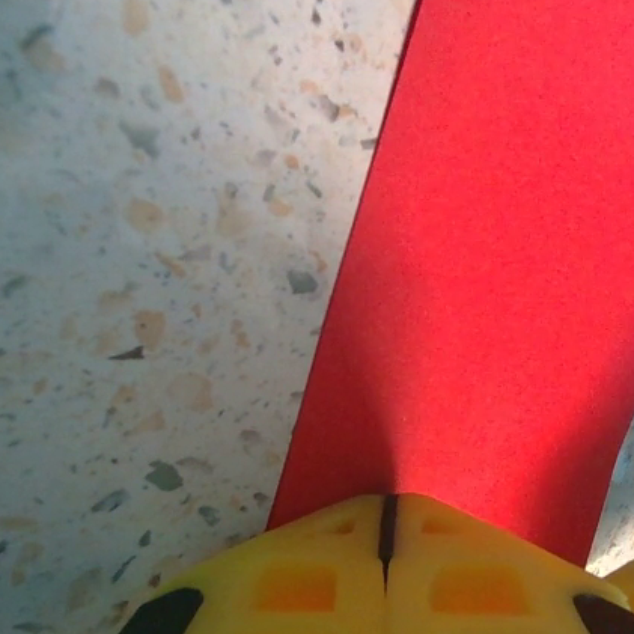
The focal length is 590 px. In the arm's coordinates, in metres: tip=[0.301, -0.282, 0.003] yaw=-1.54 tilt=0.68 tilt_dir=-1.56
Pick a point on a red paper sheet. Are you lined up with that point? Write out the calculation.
Red paper sheet: pixel (582, 94)
Going straight down, the gripper lands at: (379, 521)
Offset right in the image ≈ 0.038 m
Offset up in the image ≈ 0.062 m
Image right, in the arm's axes = (cos(yaw), sin(yaw)) = (cos(-1.54), sin(-1.54)) = (0.031, -1.000)
Image up, in the arm's axes = (-sin(yaw), cos(yaw)) = (1.000, 0.031)
Move = offset right × image right + offset up × image up = 0.038 × (0.031, -1.000) + 0.062 × (1.000, 0.031) = (0.063, -0.036) m
Target = tip + move = (0.301, -0.282) + (0.063, -0.036) = (0.364, -0.318) m
Length of the move = √(0.063² + (-0.036)²) = 0.073 m
Lined up (within 0.02 m)? 0.073 ≥ 0.02, so no
